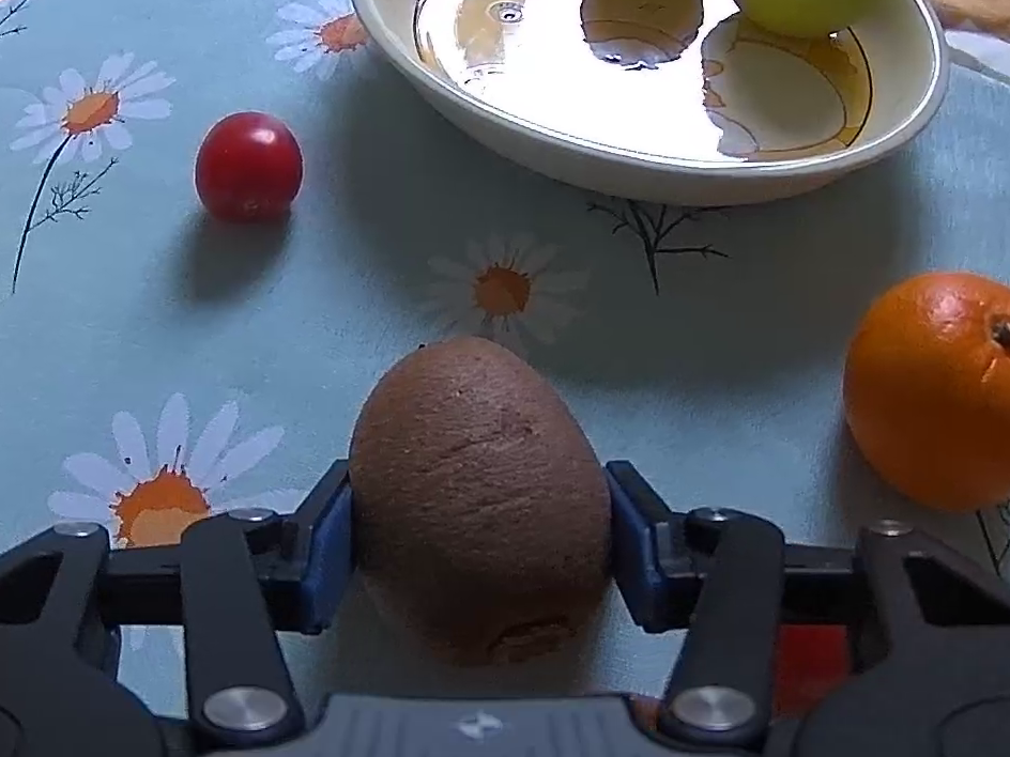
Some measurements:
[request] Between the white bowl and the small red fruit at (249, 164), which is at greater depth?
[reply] white bowl
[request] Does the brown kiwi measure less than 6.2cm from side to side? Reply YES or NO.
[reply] YES
